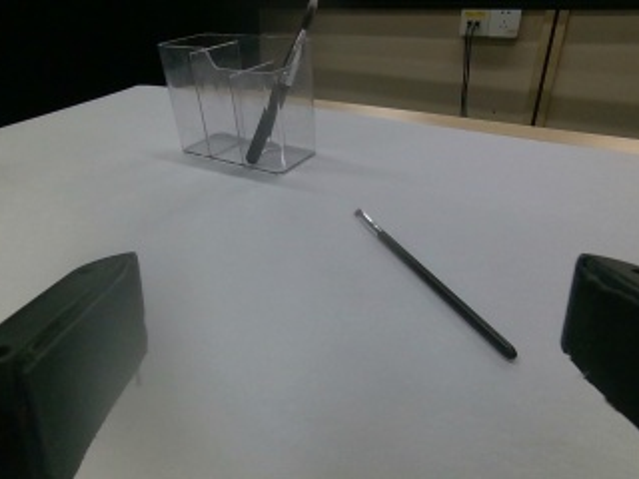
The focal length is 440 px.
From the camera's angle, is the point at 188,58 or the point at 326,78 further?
the point at 326,78

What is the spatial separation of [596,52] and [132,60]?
1.260 m

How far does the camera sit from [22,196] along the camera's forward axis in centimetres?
36.3

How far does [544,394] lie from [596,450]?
2.6 centimetres

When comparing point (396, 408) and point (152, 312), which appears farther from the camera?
point (152, 312)

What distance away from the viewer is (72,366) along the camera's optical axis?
0.063 metres

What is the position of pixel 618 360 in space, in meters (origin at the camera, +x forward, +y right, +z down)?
(0.076, 0.052, 0.021)

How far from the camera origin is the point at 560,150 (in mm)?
381

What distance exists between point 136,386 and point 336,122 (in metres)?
0.355

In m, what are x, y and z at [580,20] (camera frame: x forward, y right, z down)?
(1.233, 0.740, -0.622)

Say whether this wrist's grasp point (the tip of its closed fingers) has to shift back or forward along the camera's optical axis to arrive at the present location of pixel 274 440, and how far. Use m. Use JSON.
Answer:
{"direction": "forward", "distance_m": 0.056}

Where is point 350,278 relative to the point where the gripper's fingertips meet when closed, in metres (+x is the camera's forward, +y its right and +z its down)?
(0.136, 0.010, 0.016)

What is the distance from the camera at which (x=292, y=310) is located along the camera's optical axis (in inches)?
9.00

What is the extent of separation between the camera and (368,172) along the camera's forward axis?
0.364 metres

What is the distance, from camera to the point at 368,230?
0.290m

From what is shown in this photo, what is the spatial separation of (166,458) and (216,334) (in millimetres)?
64

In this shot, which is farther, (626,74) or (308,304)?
(626,74)

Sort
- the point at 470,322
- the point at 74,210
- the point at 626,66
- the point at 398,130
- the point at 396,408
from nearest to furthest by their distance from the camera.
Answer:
the point at 396,408, the point at 470,322, the point at 74,210, the point at 398,130, the point at 626,66

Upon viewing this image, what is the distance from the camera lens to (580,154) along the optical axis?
0.371 metres

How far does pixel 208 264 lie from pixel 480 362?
163 mm

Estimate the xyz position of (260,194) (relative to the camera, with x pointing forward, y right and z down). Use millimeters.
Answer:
(341, -46, -35)

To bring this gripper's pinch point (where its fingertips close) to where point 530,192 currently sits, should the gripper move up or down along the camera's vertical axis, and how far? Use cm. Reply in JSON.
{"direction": "up", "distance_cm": 4.1}

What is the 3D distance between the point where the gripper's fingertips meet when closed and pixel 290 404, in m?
0.095

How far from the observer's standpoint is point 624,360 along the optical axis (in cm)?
7.5

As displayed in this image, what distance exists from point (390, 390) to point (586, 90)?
4.770 feet

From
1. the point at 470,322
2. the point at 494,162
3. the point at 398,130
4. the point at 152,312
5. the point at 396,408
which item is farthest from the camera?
the point at 398,130

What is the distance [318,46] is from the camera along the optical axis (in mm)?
1615
